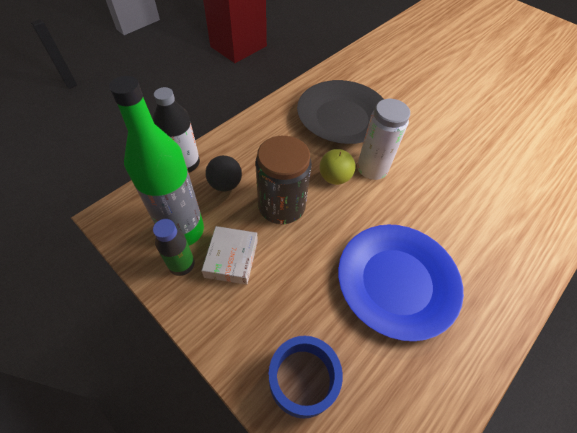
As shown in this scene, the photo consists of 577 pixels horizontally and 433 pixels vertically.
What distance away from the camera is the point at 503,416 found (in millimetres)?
1202

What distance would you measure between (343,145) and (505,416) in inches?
43.44

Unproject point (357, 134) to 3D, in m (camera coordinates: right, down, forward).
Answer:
(0.148, -0.176, 0.779)

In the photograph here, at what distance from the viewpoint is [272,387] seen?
0.464m

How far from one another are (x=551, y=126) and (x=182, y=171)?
32.51 inches

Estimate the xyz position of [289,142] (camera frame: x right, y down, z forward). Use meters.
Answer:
(0.002, -0.117, 0.572)

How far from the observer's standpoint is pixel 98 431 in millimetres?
1016

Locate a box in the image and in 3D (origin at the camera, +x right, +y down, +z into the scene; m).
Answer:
[230, 255], at (-0.094, 0.064, 0.585)

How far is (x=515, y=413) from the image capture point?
3.962ft

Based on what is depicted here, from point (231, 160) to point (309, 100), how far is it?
27.8 cm

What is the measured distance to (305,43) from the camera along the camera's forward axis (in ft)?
7.642

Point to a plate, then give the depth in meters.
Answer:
(401, 282), 0.597 meters

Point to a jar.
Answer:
(283,178)

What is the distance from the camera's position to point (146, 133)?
433mm

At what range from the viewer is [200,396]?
1200mm

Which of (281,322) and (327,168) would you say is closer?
(281,322)

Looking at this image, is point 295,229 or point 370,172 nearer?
point 295,229

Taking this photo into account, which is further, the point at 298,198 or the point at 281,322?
the point at 298,198

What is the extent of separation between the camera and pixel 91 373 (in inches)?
48.27

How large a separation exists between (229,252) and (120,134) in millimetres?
1533
